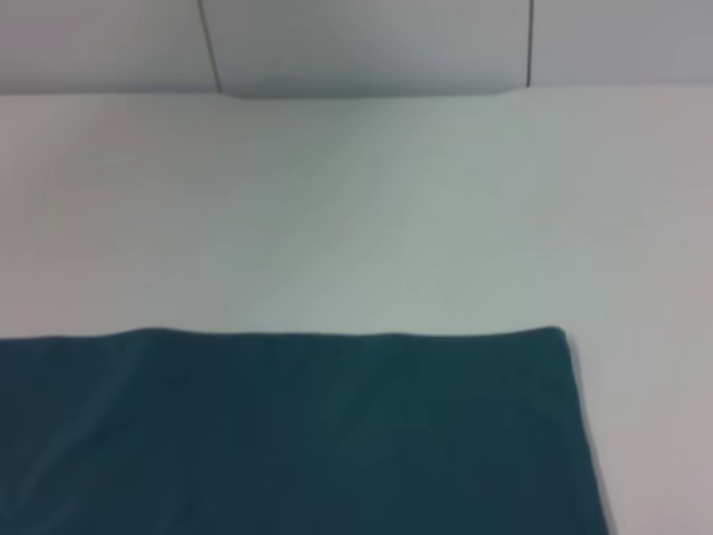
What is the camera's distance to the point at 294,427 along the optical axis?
1.277 feet

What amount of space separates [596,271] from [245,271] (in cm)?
26.0

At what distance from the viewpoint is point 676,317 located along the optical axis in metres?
0.433

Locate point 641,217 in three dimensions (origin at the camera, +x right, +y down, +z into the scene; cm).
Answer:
(21.4, -4.0, 52.6)

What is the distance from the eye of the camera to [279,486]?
35.7 centimetres

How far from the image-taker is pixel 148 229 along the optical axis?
58.8 cm

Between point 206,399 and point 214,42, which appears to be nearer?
point 206,399

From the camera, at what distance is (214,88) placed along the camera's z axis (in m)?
0.820

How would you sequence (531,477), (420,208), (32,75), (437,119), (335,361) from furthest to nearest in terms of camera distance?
(32,75) → (437,119) → (420,208) → (335,361) → (531,477)

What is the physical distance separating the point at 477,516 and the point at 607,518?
61 mm

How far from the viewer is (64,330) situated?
1.595 feet

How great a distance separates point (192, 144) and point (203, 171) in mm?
66

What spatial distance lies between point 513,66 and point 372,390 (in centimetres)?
44.3

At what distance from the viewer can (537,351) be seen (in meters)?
0.419

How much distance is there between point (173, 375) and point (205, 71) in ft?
1.593

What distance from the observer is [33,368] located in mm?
456

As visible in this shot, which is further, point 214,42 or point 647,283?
point 214,42

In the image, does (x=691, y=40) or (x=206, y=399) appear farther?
(x=691, y=40)

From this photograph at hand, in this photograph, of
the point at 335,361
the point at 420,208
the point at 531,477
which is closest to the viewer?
the point at 531,477

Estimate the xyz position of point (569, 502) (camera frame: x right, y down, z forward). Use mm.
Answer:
(101, 114, 333)

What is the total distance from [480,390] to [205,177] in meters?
0.374

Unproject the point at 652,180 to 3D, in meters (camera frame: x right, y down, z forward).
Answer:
(0.240, -0.074, 0.566)

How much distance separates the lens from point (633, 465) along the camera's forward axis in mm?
346
